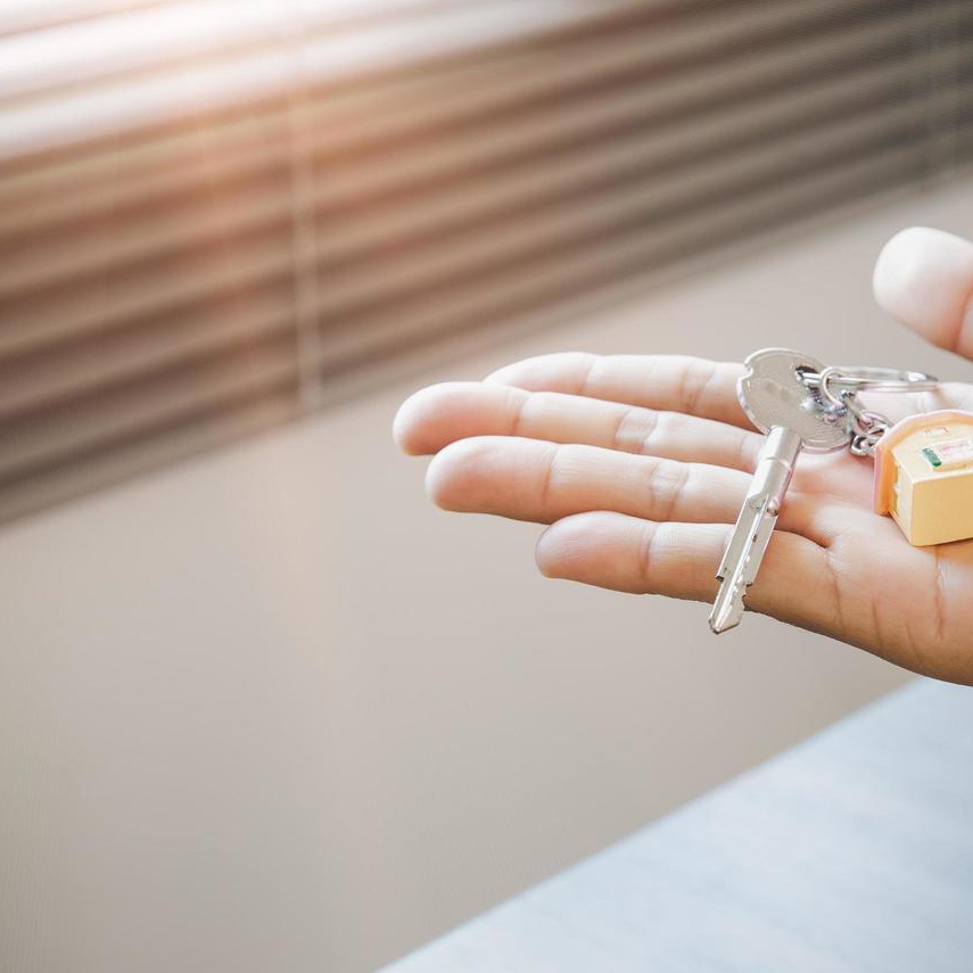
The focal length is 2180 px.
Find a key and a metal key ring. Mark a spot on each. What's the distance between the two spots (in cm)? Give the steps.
Key: at (785, 442), depth ≈ 42.3 cm
Metal key ring: at (870, 380), depth ≈ 45.7 cm
Difference in the image plane ≈ 2.4 cm
Depth difference = 45.7 - 42.3 = 3.4 cm
Total distance = √(difference in the image plane² + depth difference²) = √(2.4² + 3.4²) = 4.2 cm
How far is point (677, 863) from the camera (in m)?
0.428
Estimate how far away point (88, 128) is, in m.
0.467
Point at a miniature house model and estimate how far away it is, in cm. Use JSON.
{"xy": [951, 477], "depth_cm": 41.1}
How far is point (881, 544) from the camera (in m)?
0.419
